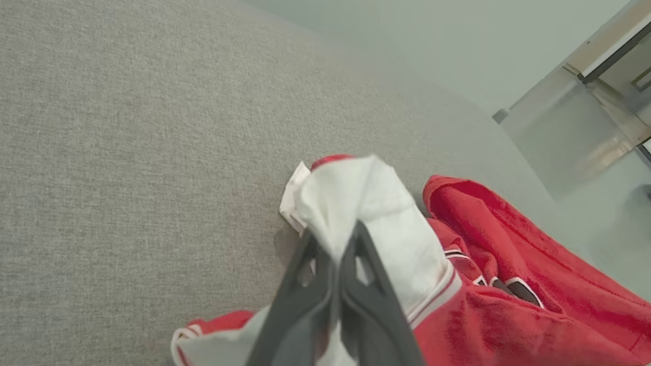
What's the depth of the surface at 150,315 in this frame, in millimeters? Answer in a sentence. From the lens, the surface at 150,315 is about 195 mm away.
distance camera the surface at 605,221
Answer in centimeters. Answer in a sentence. The distance from the camera to the surface at 605,221 is 211.7 cm.
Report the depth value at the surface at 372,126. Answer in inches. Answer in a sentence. From the viewpoint of this photo, the surface at 372,126 is 16.4 in away.
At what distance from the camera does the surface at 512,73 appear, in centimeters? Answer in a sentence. Seen from the camera, the surface at 512,73 lies at a depth of 115.2 cm.
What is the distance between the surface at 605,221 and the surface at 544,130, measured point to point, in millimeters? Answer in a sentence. The segment joining the surface at 605,221 and the surface at 544,130 has a length of 693 mm.
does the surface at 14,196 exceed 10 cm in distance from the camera Yes.
